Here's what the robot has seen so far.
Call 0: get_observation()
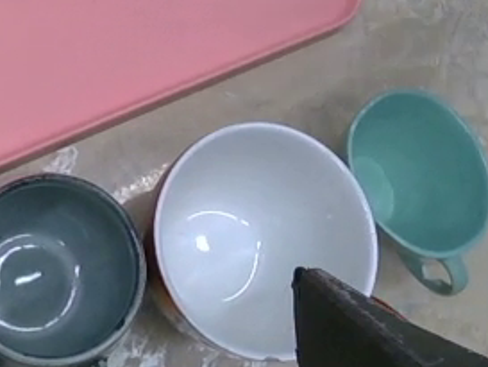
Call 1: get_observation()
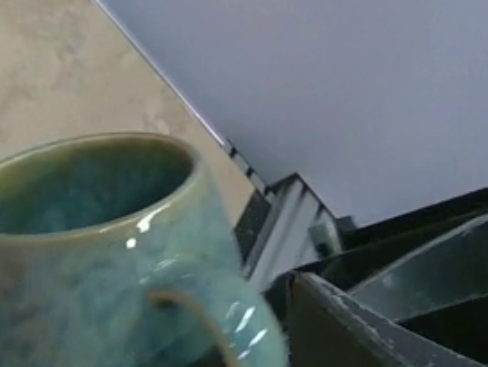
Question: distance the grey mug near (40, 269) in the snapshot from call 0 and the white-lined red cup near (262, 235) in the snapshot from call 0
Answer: Going straight from the grey mug near (40, 269) in the snapshot from call 0 to the white-lined red cup near (262, 235) in the snapshot from call 0 covers 12.4 centimeters.

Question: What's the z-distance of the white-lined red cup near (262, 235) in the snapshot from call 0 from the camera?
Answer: The distance between the lens and the white-lined red cup near (262, 235) in the snapshot from call 0 is 39.7 centimeters.

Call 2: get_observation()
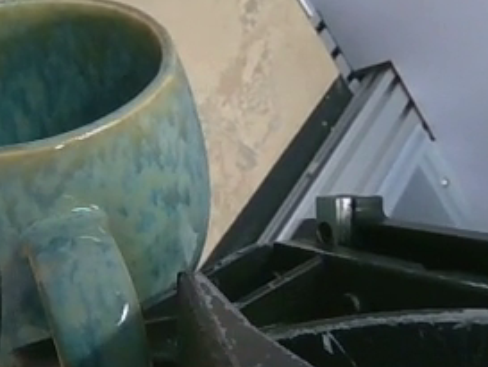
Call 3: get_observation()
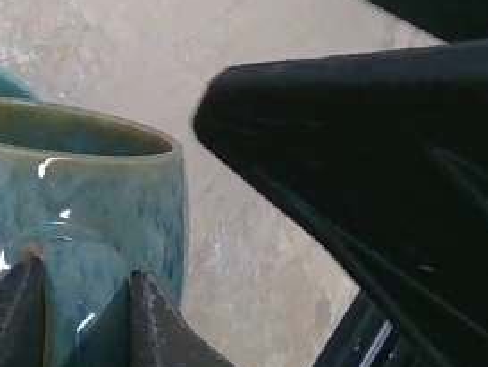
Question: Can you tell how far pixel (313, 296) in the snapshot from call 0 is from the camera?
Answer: Pixel (313, 296) in the snapshot from call 0 appears at a camera distance of 13.8 centimeters.

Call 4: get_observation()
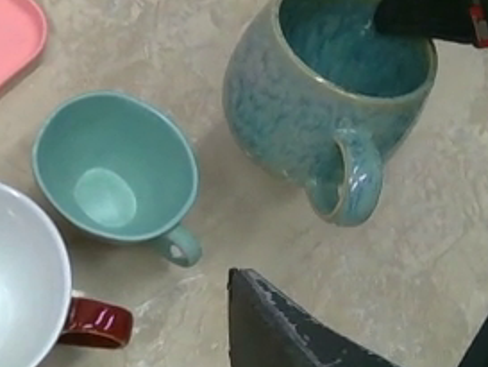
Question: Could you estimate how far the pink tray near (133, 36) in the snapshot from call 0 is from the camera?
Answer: The pink tray near (133, 36) in the snapshot from call 0 lies at roughly 41.1 centimeters from the camera.

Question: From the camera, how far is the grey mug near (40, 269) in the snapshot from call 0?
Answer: The range from the camera to the grey mug near (40, 269) in the snapshot from call 0 is 34.9 centimeters.

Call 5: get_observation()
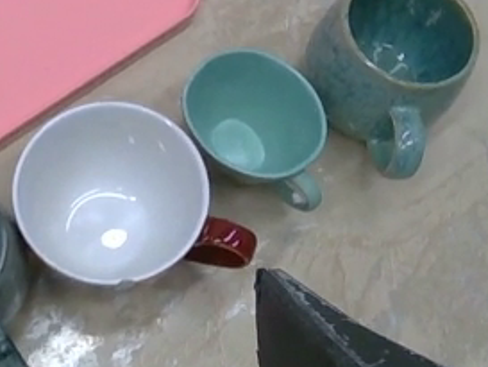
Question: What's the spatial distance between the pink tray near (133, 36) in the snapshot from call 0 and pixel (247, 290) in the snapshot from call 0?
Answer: Taking depth into account, the pink tray near (133, 36) in the snapshot from call 0 and pixel (247, 290) in the snapshot from call 0 are 16.3 centimeters apart.

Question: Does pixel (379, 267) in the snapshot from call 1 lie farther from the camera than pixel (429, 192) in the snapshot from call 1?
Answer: No

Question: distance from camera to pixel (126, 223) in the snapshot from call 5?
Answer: Relative to the camera, pixel (126, 223) in the snapshot from call 5 sits at a depth of 46.3 centimeters.

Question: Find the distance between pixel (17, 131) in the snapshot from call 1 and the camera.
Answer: The depth of pixel (17, 131) in the snapshot from call 1 is 55.8 centimeters.

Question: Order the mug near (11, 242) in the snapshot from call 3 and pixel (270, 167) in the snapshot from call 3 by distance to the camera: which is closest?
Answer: The mug near (11, 242) in the snapshot from call 3 and pixel (270, 167) in the snapshot from call 3 differ in depth, and the closer of them is pixel (270, 167) in the snapshot from call 3.

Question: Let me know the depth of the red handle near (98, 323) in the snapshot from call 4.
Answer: The depth of the red handle near (98, 323) in the snapshot from call 4 is 33.8 centimeters.

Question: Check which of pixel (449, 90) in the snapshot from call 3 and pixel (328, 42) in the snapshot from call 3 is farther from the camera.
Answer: Of pixel (449, 90) in the snapshot from call 3 and pixel (328, 42) in the snapshot from call 3, the one sitting further away is pixel (328, 42) in the snapshot from call 3.

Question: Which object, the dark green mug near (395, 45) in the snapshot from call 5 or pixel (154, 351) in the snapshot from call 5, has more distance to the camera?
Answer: Between the dark green mug near (395, 45) in the snapshot from call 5 and pixel (154, 351) in the snapshot from call 5, the more distant from the lens is the dark green mug near (395, 45) in the snapshot from call 5.

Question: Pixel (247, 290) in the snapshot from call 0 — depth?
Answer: Measured from the camera, pixel (247, 290) in the snapshot from call 0 is 39.8 centimeters away.

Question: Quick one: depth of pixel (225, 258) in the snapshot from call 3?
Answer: The estimated depth of pixel (225, 258) in the snapshot from call 3 from the camera is 41.1 centimeters.

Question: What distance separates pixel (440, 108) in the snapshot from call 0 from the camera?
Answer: The camera is separated from pixel (440, 108) in the snapshot from call 0 by 41.4 centimeters.

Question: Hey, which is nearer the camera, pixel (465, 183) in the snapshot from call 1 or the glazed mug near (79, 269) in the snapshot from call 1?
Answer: Out of pixel (465, 183) in the snapshot from call 1 and the glazed mug near (79, 269) in the snapshot from call 1, closest to the camera is the glazed mug near (79, 269) in the snapshot from call 1.

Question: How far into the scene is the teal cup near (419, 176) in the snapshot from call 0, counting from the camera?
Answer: The camera's distance to the teal cup near (419, 176) in the snapshot from call 0 comes out to 44.0 centimeters.

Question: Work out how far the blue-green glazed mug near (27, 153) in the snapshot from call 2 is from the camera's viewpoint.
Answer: The camera is separated from the blue-green glazed mug near (27, 153) in the snapshot from call 2 by 14.9 centimeters.

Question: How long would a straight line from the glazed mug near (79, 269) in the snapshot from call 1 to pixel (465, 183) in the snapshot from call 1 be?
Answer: The 3D distance between the glazed mug near (79, 269) in the snapshot from call 1 and pixel (465, 183) in the snapshot from call 1 comes to 60.9 centimeters.

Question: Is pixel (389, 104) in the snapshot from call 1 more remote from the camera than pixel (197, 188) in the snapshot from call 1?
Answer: Yes

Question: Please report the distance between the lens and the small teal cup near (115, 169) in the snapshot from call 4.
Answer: The small teal cup near (115, 169) in the snapshot from call 4 is at a depth of 43.8 centimeters.

